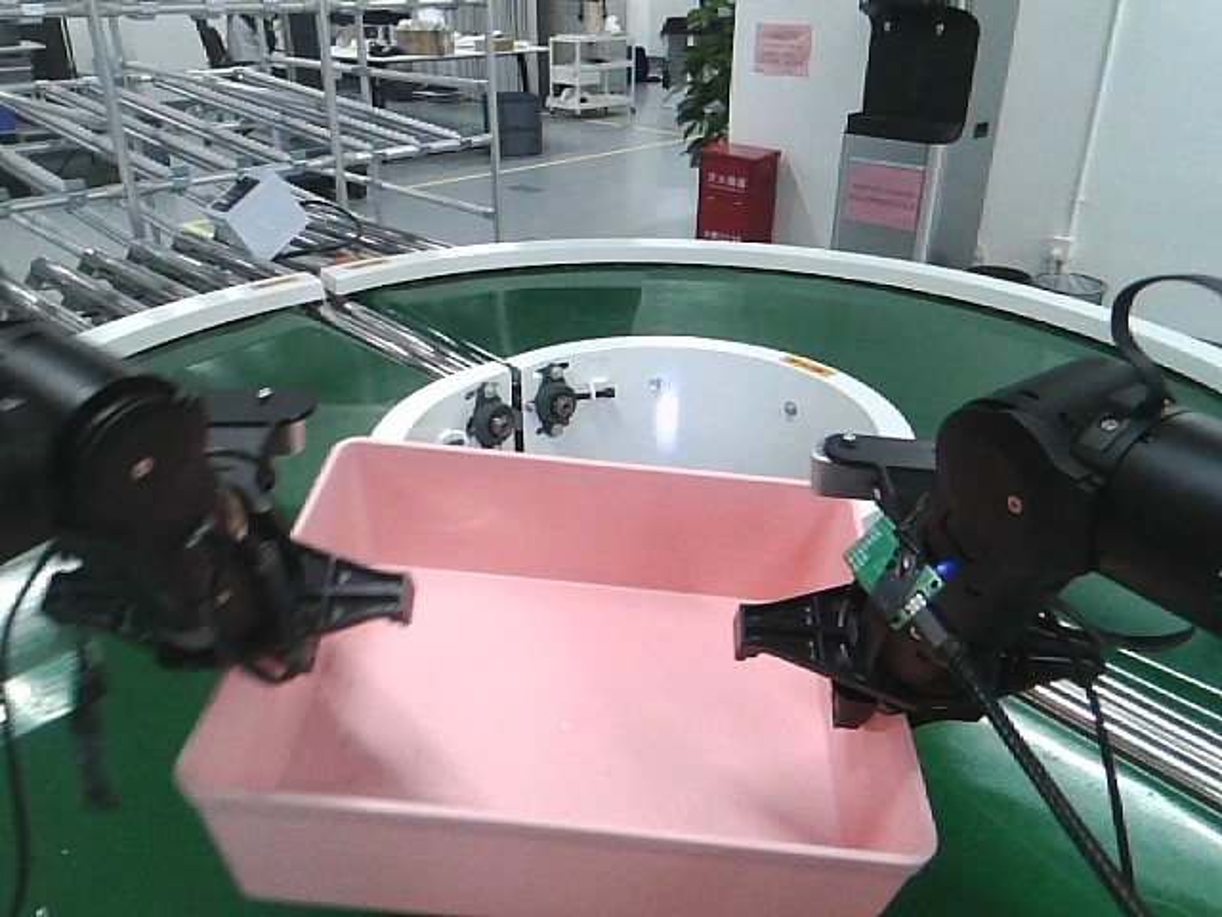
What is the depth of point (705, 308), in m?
1.608
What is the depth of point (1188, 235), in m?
3.117
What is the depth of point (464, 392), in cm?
121.4
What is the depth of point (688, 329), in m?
1.535
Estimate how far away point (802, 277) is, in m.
1.763
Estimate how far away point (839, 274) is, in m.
1.732
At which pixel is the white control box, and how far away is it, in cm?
(252, 207), 199.2 cm
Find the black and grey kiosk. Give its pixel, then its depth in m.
(909, 178), 3.313 m
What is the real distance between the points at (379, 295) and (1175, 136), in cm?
277.7
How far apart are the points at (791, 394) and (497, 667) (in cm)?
79.6
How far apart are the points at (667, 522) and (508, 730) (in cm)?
16.5
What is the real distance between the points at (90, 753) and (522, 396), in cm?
71.4
